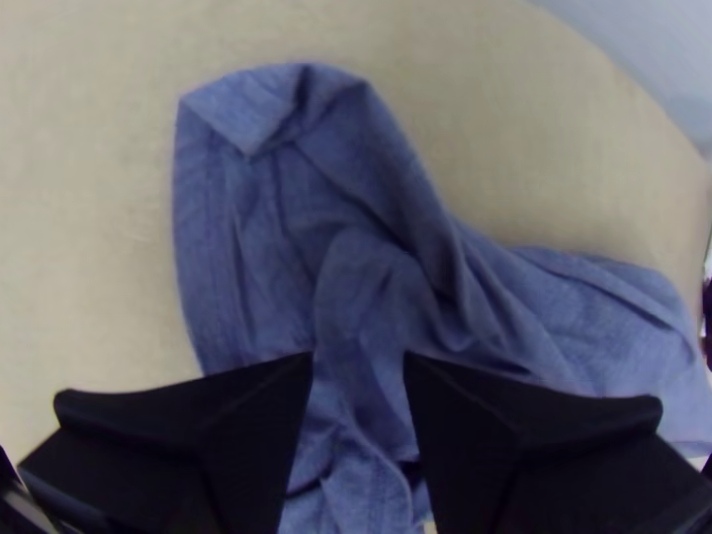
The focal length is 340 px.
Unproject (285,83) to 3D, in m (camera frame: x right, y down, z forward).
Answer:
(-0.028, -0.072, 0.118)

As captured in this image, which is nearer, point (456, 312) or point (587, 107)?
point (456, 312)

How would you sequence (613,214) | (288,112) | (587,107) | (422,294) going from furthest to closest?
(613,214)
(587,107)
(422,294)
(288,112)

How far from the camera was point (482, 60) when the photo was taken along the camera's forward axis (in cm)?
14.7

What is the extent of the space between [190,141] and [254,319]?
75 mm

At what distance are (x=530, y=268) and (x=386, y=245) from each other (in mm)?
79

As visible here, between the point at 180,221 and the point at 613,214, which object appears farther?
the point at 613,214

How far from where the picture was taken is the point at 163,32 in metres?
0.103

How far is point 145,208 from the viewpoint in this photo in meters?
0.116

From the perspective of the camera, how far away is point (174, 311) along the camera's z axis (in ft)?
0.412

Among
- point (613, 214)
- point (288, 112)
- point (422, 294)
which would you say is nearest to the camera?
point (288, 112)

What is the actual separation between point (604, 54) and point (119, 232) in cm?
33.7

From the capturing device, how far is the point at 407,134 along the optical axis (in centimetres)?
14.2

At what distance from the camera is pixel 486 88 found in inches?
5.89

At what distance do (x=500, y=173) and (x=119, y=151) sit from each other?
0.582ft

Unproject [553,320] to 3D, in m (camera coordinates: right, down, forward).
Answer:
(0.107, 0.029, 0.162)

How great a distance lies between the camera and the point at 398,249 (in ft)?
0.454

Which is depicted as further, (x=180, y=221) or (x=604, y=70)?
(x=604, y=70)

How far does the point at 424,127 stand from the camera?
14.4 cm

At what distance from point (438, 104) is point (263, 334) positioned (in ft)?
0.421

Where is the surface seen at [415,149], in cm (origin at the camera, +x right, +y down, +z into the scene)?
(2.7, -5.2, 14.4)

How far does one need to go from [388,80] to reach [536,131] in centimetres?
9.2

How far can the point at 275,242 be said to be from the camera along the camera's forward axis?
0.421 ft
